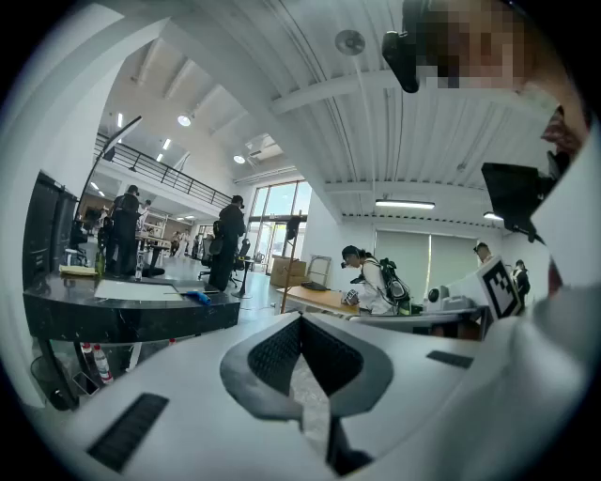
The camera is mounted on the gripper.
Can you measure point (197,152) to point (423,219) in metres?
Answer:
In the real scene, point (197,152) and point (423,219) are separated by 9.13 meters, point to point.
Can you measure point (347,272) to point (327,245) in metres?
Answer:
In the real scene, point (347,272) and point (327,245) are separated by 1.10 meters, point to point.
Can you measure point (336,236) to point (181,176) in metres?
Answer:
In the real scene, point (336,236) and point (181,176) are separated by 6.94 meters, point to point.
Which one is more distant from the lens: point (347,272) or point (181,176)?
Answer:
Between point (347,272) and point (181,176), the object deeper in the scene is point (181,176).
